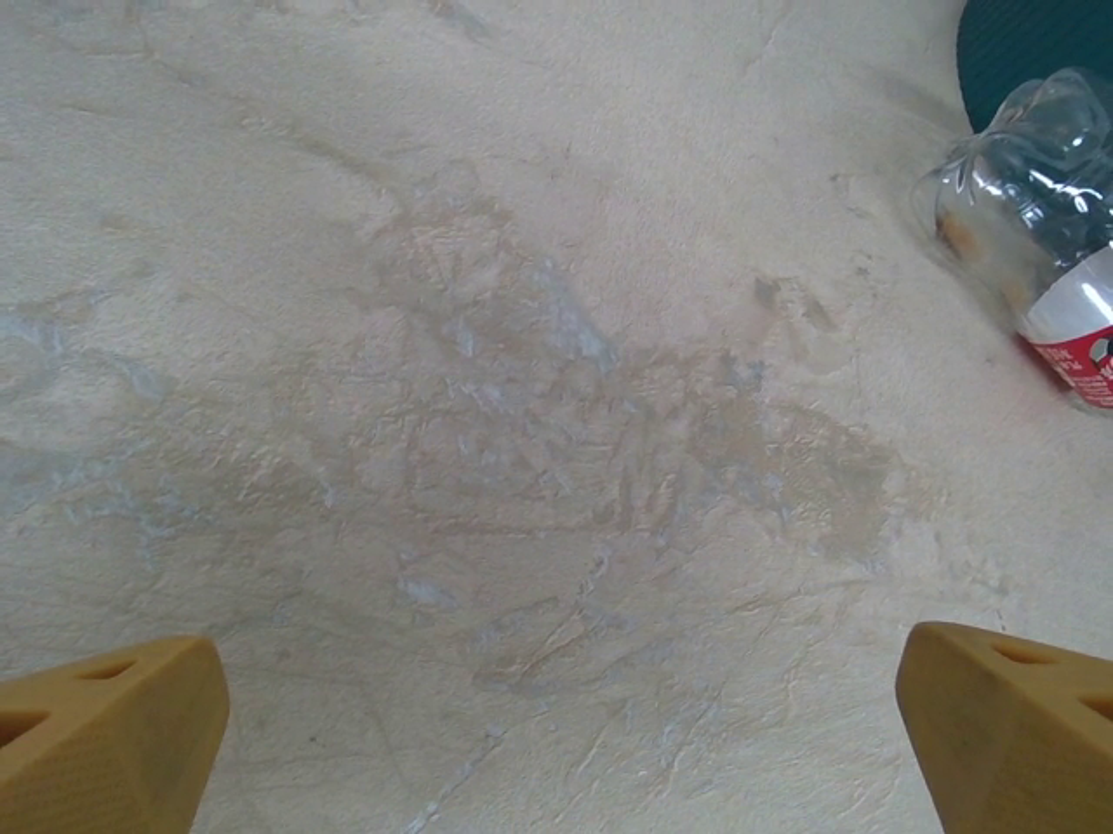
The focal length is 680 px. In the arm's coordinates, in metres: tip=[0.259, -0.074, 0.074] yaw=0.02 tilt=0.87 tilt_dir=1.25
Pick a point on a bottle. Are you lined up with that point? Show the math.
Bottle: pixel (1044, 228)
Spot straight below the gripper: (453, 659)
Gap right in the picture ≈ 0.172 m
Gap up in the picture ≈ 0.128 m
Picture right, in the arm's axes = (cos(yaw), sin(yaw)) = (cos(0.02), sin(0.02)) = (1.000, 0.020)
Picture up, in the arm's axes = (-sin(yaw), cos(yaw)) = (-0.020, 1.000)
Move = gap right × picture right + gap up × picture up = 0.172 × (1.000, 0.020) + 0.128 × (-0.020, 1.000) = (0.169, 0.131) m
Target = tip + move = (0.259, -0.074) + (0.169, 0.131) = (0.428, 0.057) m
Distance to move = √(0.169² + 0.131²) = 0.214 m
Lined up (within 0.02 m)? 0.214 ≥ 0.02, so no
